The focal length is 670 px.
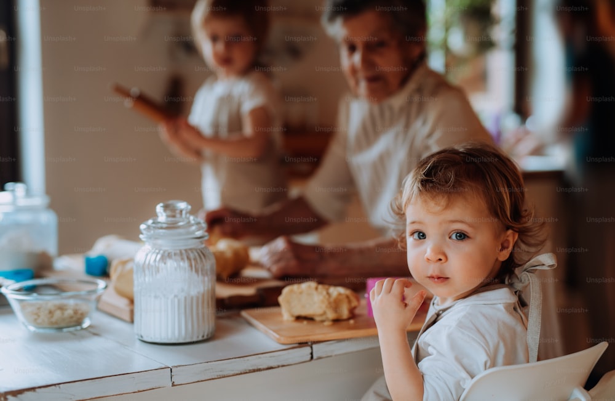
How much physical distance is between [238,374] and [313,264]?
0.45 m

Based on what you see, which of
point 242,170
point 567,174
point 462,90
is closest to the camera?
point 462,90

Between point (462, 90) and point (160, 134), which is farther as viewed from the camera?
point (160, 134)

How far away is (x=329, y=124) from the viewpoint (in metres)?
3.38

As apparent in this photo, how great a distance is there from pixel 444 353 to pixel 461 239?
0.46 feet

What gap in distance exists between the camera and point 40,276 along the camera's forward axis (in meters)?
1.33

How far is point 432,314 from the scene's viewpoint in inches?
34.9

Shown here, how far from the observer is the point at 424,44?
159cm

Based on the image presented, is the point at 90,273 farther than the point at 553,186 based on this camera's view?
No

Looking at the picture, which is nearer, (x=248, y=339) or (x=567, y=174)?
(x=248, y=339)

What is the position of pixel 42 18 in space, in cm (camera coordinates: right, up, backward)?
(-105, 72, -264)

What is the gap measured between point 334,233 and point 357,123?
2.80 feet

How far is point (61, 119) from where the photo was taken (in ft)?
8.96

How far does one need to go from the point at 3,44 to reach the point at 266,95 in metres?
1.26

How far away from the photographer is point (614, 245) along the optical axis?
2.59 m

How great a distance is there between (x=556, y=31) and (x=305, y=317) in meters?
2.32

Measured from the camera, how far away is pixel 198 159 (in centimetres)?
219

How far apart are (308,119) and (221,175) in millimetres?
1190

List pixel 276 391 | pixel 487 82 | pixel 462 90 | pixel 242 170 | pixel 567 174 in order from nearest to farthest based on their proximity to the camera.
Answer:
pixel 276 391, pixel 462 90, pixel 242 170, pixel 567 174, pixel 487 82

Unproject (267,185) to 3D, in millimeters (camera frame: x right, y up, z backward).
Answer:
(-132, 49, -2225)

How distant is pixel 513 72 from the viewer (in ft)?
12.9

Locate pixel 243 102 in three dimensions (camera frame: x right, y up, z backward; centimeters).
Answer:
(-21, 31, -214)

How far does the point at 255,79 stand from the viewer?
212cm
